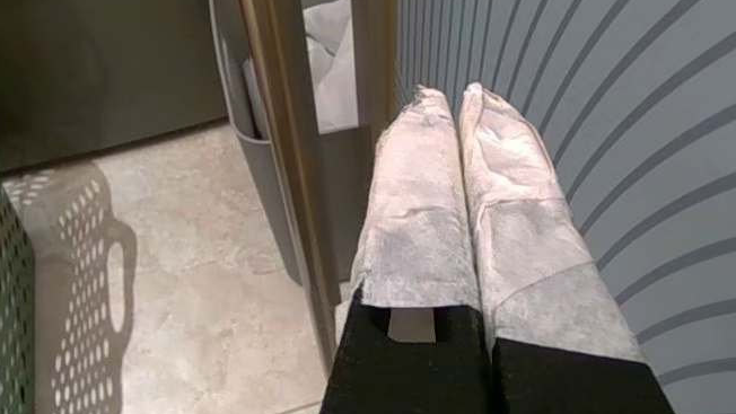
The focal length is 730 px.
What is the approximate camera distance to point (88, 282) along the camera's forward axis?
33.13 inches

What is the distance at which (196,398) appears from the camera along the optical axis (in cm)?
77.1

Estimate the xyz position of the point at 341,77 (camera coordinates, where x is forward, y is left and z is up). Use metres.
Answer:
(0.732, 0.026, 0.132)

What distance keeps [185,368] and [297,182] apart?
0.468 meters

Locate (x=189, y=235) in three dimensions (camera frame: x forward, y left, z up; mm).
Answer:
(871, 209, -31)

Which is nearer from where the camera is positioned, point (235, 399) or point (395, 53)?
point (395, 53)

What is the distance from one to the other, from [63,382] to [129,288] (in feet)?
0.381

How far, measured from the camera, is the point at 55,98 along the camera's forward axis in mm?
816

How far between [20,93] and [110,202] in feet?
0.542

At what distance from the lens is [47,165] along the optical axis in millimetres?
913

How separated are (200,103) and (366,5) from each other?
606 mm

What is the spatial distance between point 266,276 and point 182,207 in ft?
0.465

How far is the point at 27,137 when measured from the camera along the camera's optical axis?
0.852 m

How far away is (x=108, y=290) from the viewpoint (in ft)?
2.744

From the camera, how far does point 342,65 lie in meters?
0.737

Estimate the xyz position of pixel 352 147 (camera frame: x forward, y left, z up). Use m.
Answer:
(0.610, 0.012, 0.051)

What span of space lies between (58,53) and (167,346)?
1.087ft

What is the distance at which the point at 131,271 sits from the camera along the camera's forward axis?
84.9cm

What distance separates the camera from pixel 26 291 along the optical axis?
789mm
